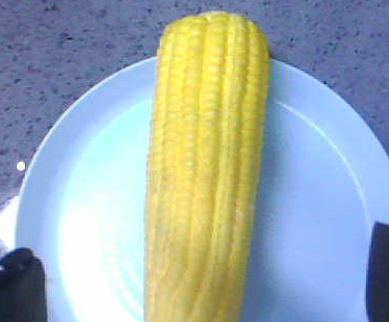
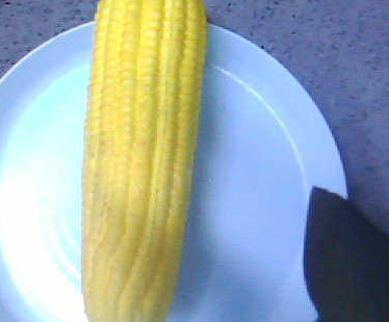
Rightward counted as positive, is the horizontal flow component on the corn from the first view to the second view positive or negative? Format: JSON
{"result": "negative"}

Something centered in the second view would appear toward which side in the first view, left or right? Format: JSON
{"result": "right"}

